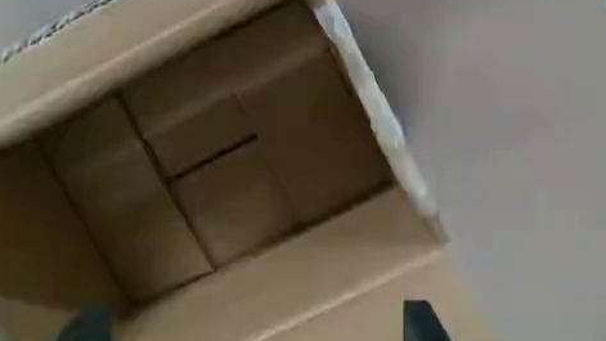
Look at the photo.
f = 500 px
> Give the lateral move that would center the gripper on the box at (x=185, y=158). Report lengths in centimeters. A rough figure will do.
11 centimeters to the left
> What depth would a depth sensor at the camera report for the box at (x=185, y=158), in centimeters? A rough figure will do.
55 centimeters
